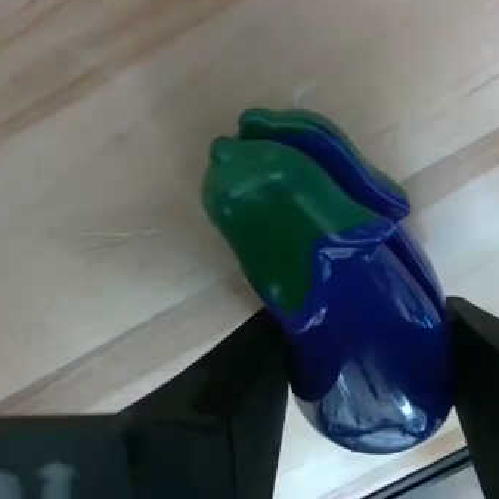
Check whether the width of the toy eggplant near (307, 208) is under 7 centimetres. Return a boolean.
True
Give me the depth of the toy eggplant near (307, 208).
It's about 0.068 metres away.
